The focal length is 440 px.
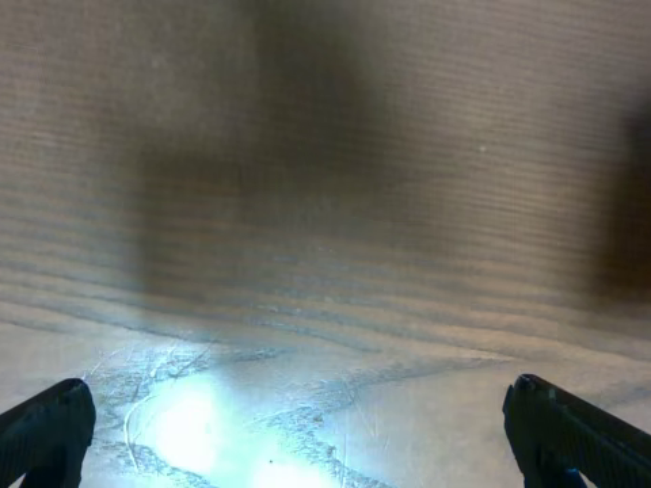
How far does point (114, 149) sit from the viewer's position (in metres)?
0.18

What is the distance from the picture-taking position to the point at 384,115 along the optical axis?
201mm

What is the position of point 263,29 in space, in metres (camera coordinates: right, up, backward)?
(-0.027, 0.094, -0.190)

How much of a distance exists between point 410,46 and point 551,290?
0.439ft

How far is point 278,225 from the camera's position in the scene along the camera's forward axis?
19.1 cm

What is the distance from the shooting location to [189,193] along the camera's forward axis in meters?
0.18

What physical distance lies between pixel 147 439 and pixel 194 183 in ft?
0.36

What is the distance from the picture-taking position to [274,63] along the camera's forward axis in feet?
0.63

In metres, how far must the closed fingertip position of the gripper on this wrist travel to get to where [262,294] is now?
0.10

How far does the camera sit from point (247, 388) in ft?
0.62

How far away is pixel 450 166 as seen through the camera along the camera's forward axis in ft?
0.68

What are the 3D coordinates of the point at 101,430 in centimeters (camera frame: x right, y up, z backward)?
(-9.3, -7.8, -17.7)

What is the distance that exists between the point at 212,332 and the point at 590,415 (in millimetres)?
145

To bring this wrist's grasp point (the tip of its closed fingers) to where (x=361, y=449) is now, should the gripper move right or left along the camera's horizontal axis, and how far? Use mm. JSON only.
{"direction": "right", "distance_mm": 22}

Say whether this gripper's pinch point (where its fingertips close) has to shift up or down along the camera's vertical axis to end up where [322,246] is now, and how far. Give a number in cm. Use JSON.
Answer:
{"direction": "up", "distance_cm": 3.3}

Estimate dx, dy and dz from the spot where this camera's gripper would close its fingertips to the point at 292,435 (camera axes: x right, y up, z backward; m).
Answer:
(-0.009, -0.051, -0.098)

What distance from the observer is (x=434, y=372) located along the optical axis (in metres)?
0.21

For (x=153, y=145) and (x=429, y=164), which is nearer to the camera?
(x=153, y=145)

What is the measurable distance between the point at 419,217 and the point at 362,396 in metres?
0.09

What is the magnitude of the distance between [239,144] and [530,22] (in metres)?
0.15

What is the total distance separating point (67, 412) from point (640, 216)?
25.8cm

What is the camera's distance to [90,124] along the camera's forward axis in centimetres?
17.6

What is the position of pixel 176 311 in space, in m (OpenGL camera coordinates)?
(-0.063, -0.028, -0.183)

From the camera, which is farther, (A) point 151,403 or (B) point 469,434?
(B) point 469,434

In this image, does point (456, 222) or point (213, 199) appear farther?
point (456, 222)
